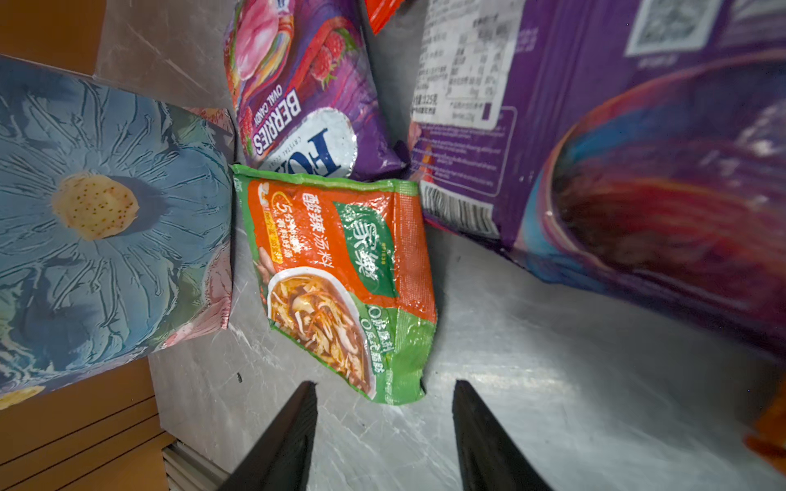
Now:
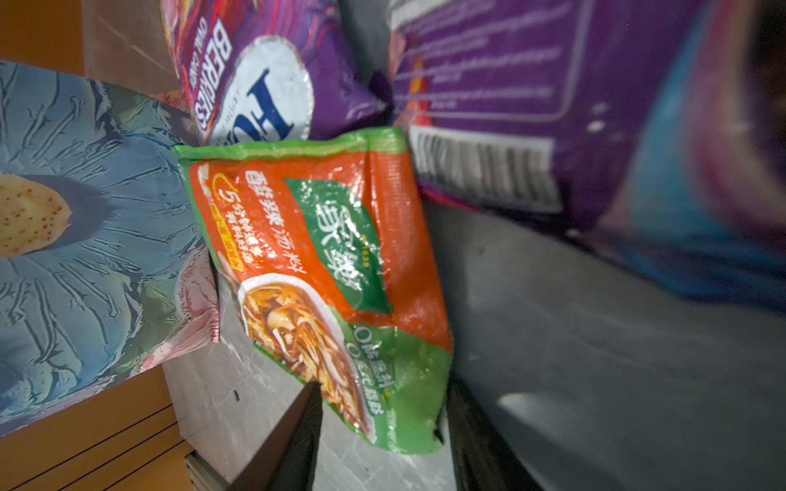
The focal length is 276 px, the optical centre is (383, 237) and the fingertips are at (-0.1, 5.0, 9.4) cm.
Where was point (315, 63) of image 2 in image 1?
[362, 132]
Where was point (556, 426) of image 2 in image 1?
[498, 370]
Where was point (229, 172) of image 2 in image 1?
[287, 192]
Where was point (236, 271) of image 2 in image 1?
[275, 263]
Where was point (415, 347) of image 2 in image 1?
[411, 321]
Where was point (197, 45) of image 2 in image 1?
[269, 100]
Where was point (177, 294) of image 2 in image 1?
[204, 282]
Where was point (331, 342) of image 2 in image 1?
[348, 319]
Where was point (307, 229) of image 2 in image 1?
[344, 236]
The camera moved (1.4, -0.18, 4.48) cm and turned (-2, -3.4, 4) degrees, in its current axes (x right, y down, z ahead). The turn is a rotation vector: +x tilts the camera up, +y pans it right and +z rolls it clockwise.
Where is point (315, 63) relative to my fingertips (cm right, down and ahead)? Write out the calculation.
Match in image 1: (362, 132)
Lens distortion: small
Corrected for the turn = (362, 132) rotated by (2, 3.4, -4) degrees = (371, 122)
Disparity in y = 122 - 63 = 59 px
Pixels from centre = 122 - 237 = -115 px
Depth = (focal length * move down - pixels from centre * move ahead) / disparity = (276 * (-0.18) - (-115) * 4.48) / 59 = (-49.68 - (-515.2)) / 59 = 465.52 / 59 = 7.9 cm
Right of the camera ≈ -1.9 cm
Down from the camera ≈ -4.7 cm
Offset = (right, down, depth) - fingertips = (-1.9, -4.7, 7.9) - (-0.1, 5.0, 9.4) = (-1.8, -9.7, -1.5) cm
Would the fingertips close on that exact spot? no
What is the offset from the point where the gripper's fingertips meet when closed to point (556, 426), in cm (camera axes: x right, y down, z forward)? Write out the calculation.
Match in image 1: (498, 370)
Lens distortion: small
Corrected for the turn = (498, 370) rotated by (2, 3.4, -4) degrees = (525, 353)
Disparity in y = 353 - 426 = -73 px
Pixels from centre = 353 - 237 = 116 px
Depth = (focal length * move down - pixels from centre * move ahead) / disparity = (276 * (-0.18) - 116 * 4.48) / (-73) = (-49.68 - 519.68) / (-73) = -569.36 / (-73) = 7.8 cm
Right of the camera ≈ 4.9 cm
Down from the camera ≈ 5.0 cm
Offset = (right, down, depth) - fingertips = (4.9, 5.0, 7.8) - (-0.1, 5.0, 9.4) = (5.0, 0.0, -1.6) cm
Would the fingertips close on that exact spot? maybe
